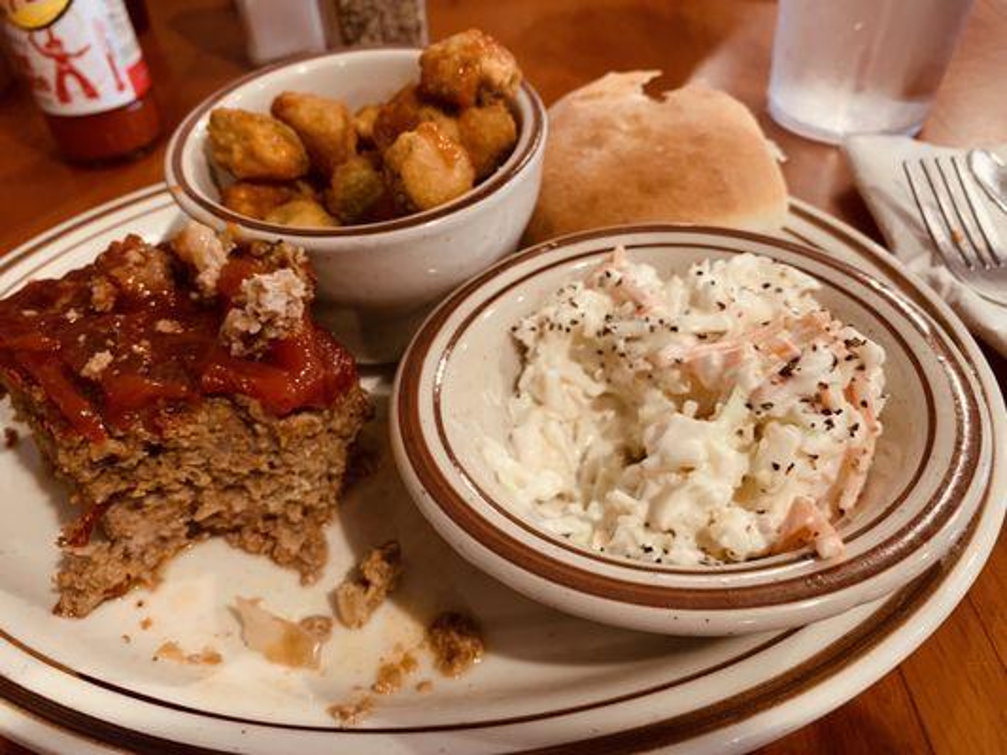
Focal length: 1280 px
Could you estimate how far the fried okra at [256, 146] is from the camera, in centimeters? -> 32.6 cm
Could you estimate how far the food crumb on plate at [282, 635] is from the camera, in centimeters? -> 28.3 cm
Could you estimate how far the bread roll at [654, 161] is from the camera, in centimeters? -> 36.3 cm
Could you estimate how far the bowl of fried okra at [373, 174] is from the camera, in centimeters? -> 32.8 cm
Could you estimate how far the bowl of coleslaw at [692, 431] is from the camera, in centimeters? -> 27.5 cm
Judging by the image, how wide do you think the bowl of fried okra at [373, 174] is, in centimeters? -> 9.6 cm
